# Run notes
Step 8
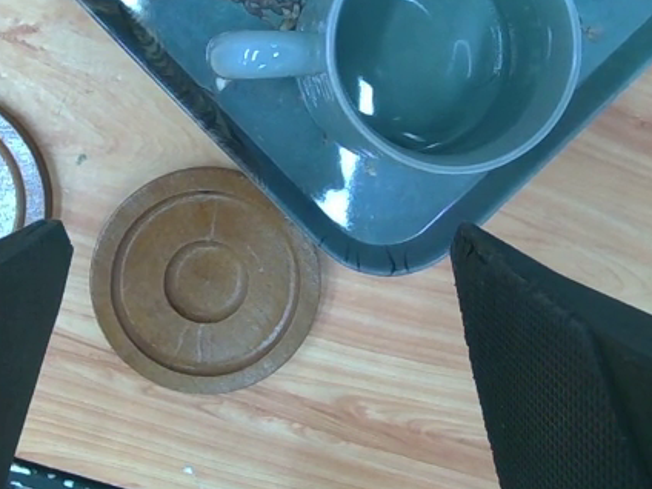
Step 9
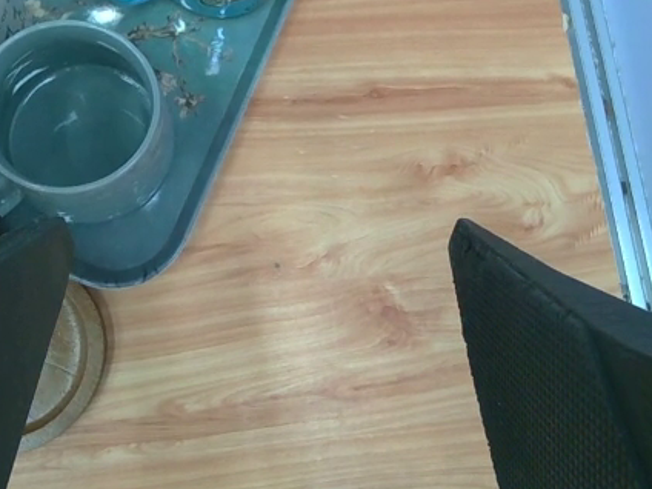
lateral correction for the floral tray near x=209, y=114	left 3.8 cm
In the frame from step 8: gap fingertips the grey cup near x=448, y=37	19.7 cm
